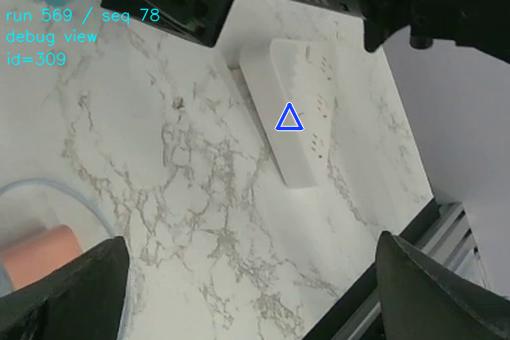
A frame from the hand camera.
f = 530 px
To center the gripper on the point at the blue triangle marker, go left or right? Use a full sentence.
Compared with the jaws, the point at the blue triangle marker is off to the right.
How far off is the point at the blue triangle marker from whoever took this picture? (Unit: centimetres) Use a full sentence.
The scene depth at the point at the blue triangle marker is 43.2cm.
